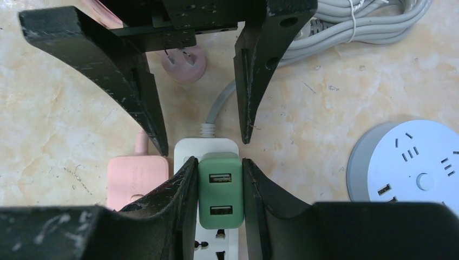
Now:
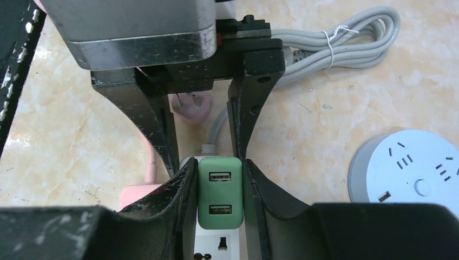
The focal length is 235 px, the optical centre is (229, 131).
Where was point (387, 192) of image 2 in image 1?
[388, 185]
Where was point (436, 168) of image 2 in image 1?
[441, 162]
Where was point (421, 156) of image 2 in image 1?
[428, 148]
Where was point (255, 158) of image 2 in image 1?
[251, 141]
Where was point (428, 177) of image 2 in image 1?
[432, 171]
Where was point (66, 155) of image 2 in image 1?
[41, 128]
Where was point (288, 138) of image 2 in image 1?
[288, 121]
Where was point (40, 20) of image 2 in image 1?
out of view
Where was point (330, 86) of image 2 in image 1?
[339, 65]
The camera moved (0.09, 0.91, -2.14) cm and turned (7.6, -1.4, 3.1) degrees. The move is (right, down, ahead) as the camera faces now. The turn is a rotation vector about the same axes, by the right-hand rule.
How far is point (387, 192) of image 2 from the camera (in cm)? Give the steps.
Match in image 1: (388, 185)
Lens distortion: small
With the camera's turn undone = (388, 185) rotated by (-7.6, 1.4, -3.1) degrees = (407, 211)
Shift in x = 407 - 387 = 20 px
Pixels from centre = 407 - 229 = 178 px
Depth = (focal length * move right - pixels from centre * move ahead) / shift = (235 * 0.09 - 178 * (-2.14)) / 20 = (21.15 - (-380.92)) / 20 = 402.07 / 20 = 20.1 cm
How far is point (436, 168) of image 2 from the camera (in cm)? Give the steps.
Match in image 1: (441, 162)
Lens distortion: small
With the camera's turn undone = (441, 162) rotated by (-7.6, 1.4, -3.1) degrees = (459, 183)
Shift in x = 459 - 436 = 23 px
Pixels from centre = 459 - 229 = 230 px
Depth = (focal length * move right - pixels from centre * move ahead) / shift = (235 * 0.09 - 230 * (-2.14)) / 23 = (21.15 - (-492.2)) / 23 = 513.35 / 23 = 22.3 cm
